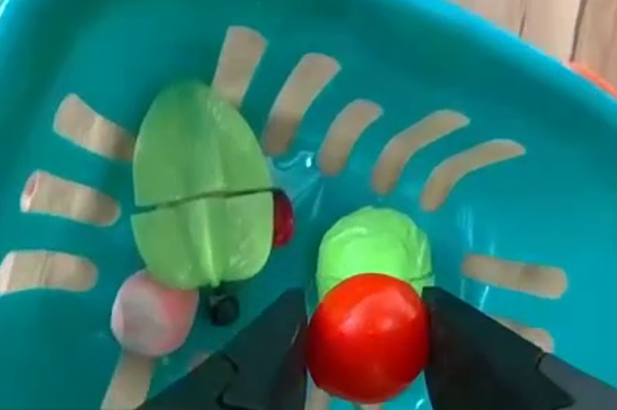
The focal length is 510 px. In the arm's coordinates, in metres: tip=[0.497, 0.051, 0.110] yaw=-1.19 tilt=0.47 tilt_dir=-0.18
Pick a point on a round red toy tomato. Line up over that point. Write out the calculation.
Round red toy tomato: at (367, 336)
Spot straight below the gripper: (372, 314)
Error right in the image ~ -0.007 m
Error up in the image ~ -0.002 m
Image right, in the arm's axes = (cos(yaw), sin(yaw)) = (cos(-1.19), sin(-1.19)) = (0.372, -0.928)
Image up, in the arm's axes = (-sin(yaw), cos(yaw)) = (0.928, 0.372)
Move = error right * image right + error up * image up = -0.007 * (0.372, -0.928) + (-0.002) * (0.928, 0.372) = (-0.004, 0.006) m
Goal = tip + move = (0.497, 0.051) + (-0.004, 0.006) = (0.493, 0.057) m
Length of the move = sqrt((-0.004)**2 + 0.006**2) = 0.007 m
Lined up before the move (within 0.02 m)? 0.007 < 0.02, so yes
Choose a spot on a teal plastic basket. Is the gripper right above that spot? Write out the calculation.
Teal plastic basket: at (572, 145)
Spot straight below the gripper: (372, 314)
Error right in the image ~ 0.090 m
Error up in the image ~ 0.050 m
Image right, in the arm's axes = (cos(yaw), sin(yaw)) = (cos(-1.19), sin(-1.19)) = (0.372, -0.928)
Image up, in the arm's axes = (-sin(yaw), cos(yaw)) = (0.928, 0.372)
Move = error right * image right + error up * image up = 0.090 * (0.372, -0.928) + 0.050 * (0.928, 0.372) = (0.080, -0.065) m
Goal = tip + move = (0.497, 0.051) + (0.080, -0.065) = (0.577, -0.014) m
Length of the move = sqrt(0.080**2 + (-0.065)**2) = 0.103 m
Lined up (within 0.02 m)? 0.103 >= 0.02, so no
